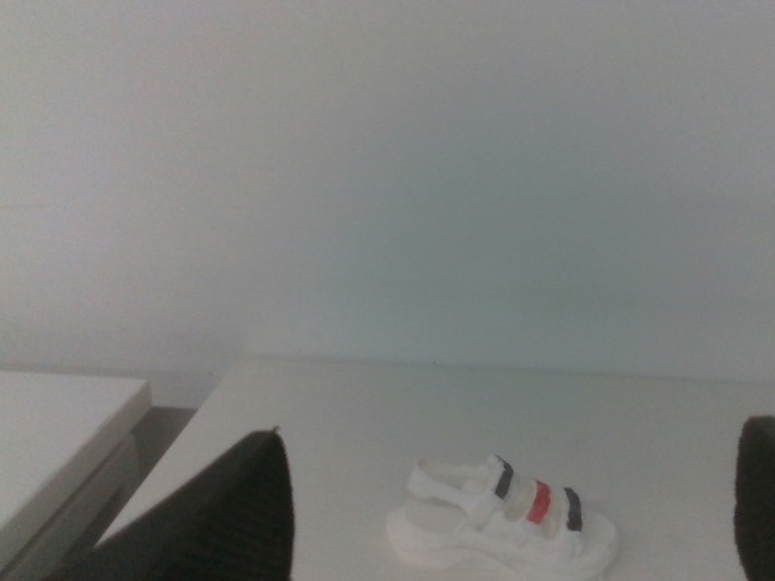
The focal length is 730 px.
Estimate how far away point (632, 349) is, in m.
0.677
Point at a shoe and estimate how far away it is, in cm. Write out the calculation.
Position in the image: (504, 517)
Endpoints: (403, 504), (617, 532)
Apparent span = √((617 − 403)² + (532 − 504)²) = 216 px
Actual span ≈ 12.9 cm
Distance = focal length × actual span ÷ apparent span = 730 × 12.9 ÷ 216 = 43.6 cm
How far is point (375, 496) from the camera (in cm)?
47.7
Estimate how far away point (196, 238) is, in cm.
64.2
